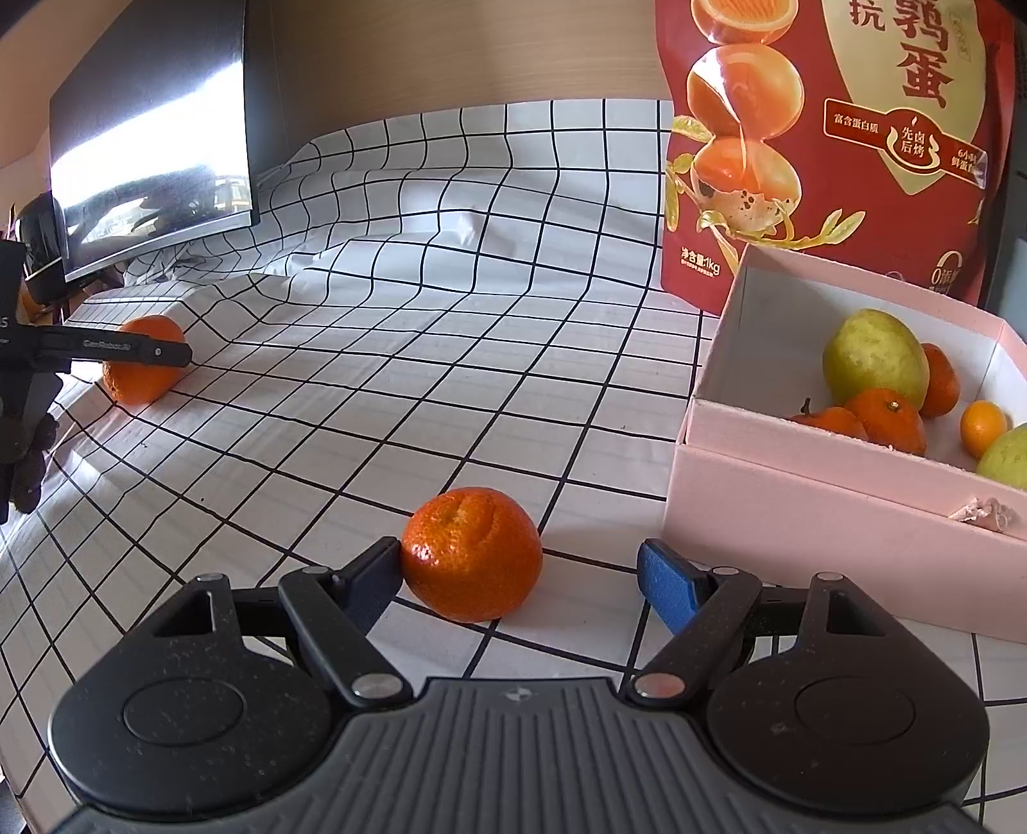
<question>dist the red snack bag @ x=828, y=142 to the checked cloth @ x=416, y=359, in mm? Leave out the unit.</question>
<answer>301</answer>
<question>How about the mandarin, does it exceed 90 millimetres across?</question>
<answer>no</answer>
<question>The pink box @ x=834, y=506 to the green pear @ x=874, y=355, how far, in mm? Leave out the unit.</question>
<answer>115</answer>
